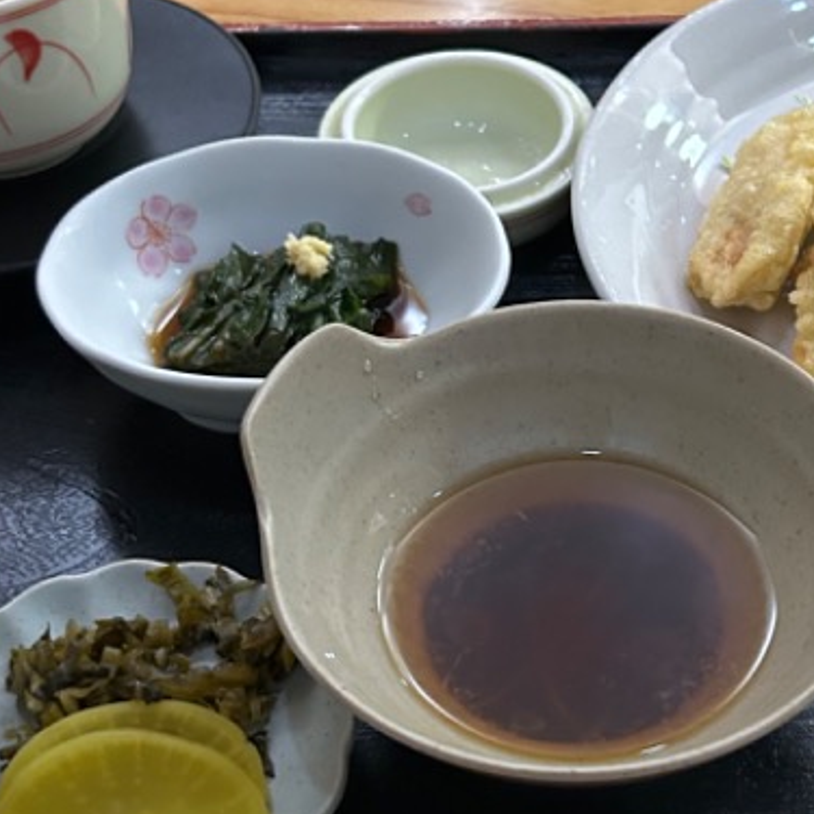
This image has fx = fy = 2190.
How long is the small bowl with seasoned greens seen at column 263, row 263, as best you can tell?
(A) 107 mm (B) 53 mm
(A)
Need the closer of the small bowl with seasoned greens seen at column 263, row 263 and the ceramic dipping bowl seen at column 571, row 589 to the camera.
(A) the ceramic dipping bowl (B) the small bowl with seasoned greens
(A)
